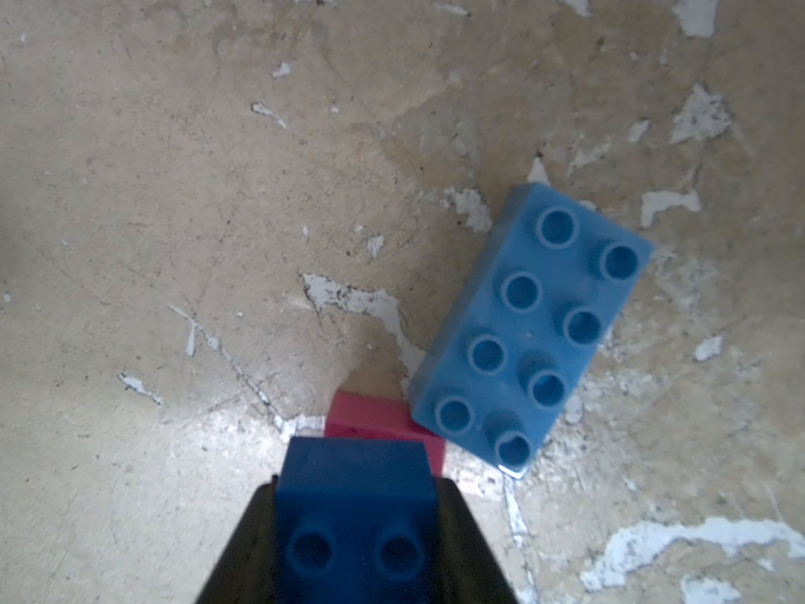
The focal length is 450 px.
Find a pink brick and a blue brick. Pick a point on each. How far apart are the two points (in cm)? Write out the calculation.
Pink brick: at (362, 416), depth ≈ 12.1 cm
Blue brick: at (560, 264), depth ≈ 10.8 cm
Offset across the image ≈ 6.1 cm
Depth offset = 12.1 - 10.8 = 1.3 cm
Straight-line distance = √(offset across the image² + depth offset²) = √(6.1² + 1.3²) = 6.2 cm
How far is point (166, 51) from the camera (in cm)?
13.2
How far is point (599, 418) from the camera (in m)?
0.129
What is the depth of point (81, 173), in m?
0.137
